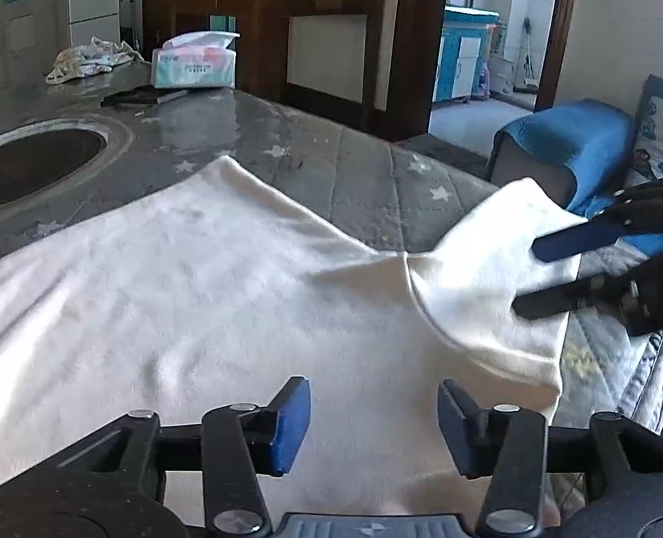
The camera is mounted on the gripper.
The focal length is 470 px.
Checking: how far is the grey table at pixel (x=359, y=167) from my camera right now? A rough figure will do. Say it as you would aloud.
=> seventeen inches
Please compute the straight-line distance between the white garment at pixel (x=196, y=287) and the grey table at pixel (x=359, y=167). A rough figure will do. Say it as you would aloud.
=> nine inches
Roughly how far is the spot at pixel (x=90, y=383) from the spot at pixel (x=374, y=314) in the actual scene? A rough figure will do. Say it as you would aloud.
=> six inches
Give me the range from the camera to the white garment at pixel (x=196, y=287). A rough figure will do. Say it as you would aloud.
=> ten inches
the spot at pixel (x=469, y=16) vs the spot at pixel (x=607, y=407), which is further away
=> the spot at pixel (x=469, y=16)
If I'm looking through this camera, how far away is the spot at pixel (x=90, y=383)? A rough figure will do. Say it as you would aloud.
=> eight inches
